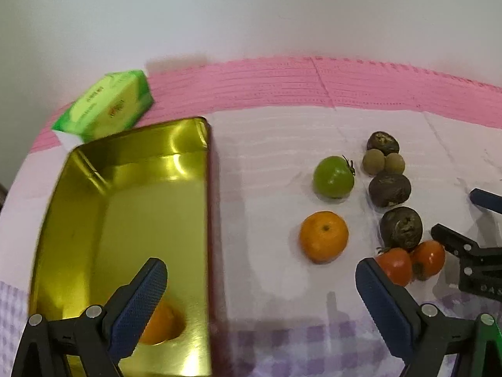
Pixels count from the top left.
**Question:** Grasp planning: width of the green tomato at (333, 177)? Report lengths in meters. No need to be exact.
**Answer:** 0.04

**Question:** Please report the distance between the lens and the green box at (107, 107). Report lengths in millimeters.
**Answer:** 242

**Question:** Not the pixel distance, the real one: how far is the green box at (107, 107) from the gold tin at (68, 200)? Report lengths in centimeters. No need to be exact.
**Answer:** 12

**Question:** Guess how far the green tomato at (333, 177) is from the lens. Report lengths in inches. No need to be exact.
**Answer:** 8

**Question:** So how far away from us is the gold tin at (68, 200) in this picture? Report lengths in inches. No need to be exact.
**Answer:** 8

